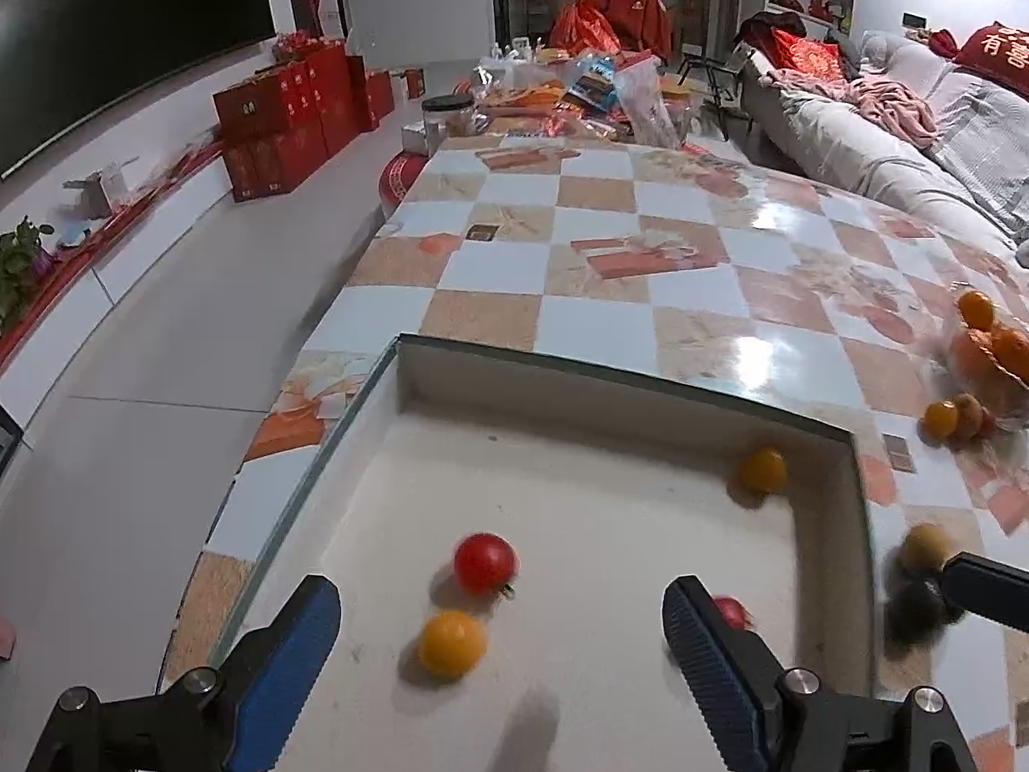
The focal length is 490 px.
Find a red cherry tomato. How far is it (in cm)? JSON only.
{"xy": [484, 565], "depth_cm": 16.0}
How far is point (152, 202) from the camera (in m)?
1.276
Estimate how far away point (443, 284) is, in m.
0.293
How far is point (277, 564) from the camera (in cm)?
15.6
